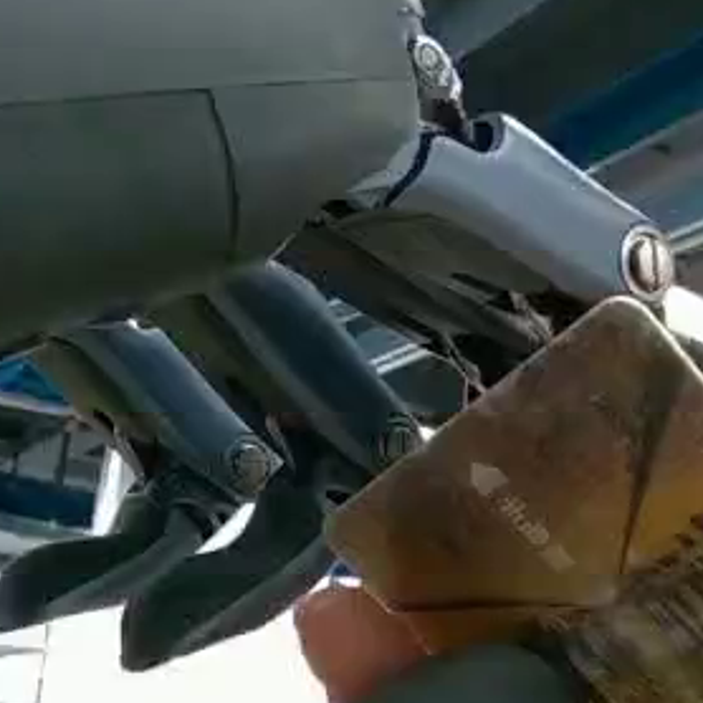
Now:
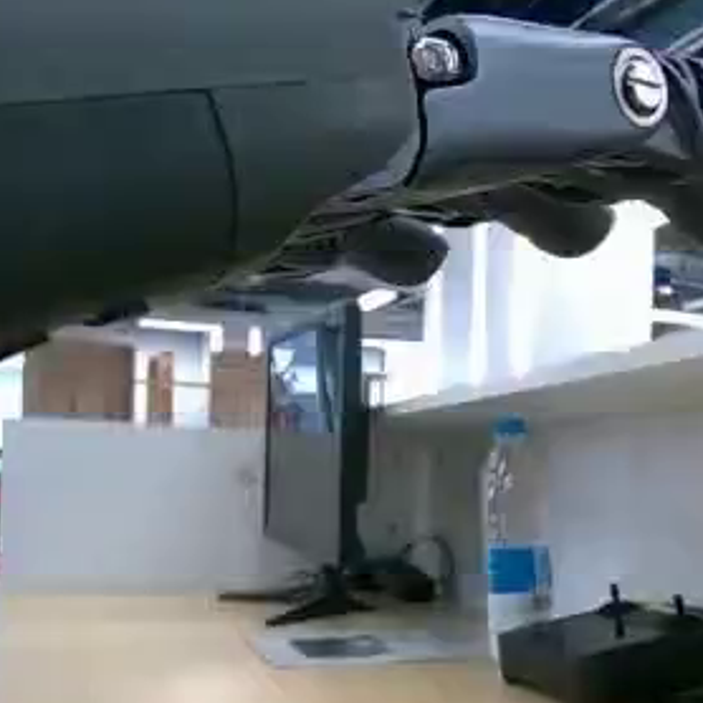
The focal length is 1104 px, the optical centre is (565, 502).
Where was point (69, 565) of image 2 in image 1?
out of view
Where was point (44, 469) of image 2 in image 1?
out of view
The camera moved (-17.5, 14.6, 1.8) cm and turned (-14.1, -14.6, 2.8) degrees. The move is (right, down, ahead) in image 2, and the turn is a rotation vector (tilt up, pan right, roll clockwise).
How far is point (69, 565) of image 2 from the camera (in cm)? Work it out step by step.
Same point in image 1: out of view, so can't triangulate
Estimated depth ~ 158.5 cm
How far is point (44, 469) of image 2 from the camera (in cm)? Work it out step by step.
Same point in image 1: out of view, so can't triangulate
Estimated depth ~ 157.7 cm
